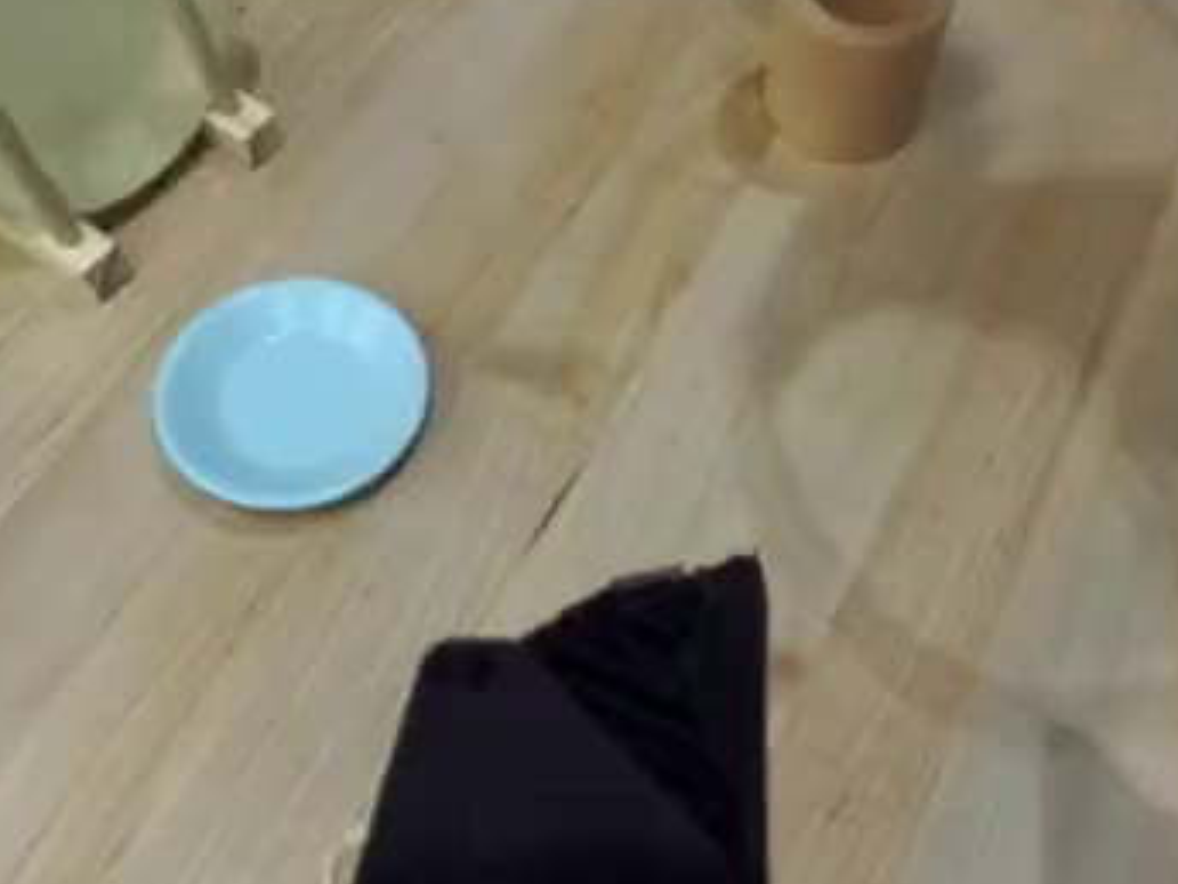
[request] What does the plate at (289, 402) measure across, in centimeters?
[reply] About 7.8 centimeters
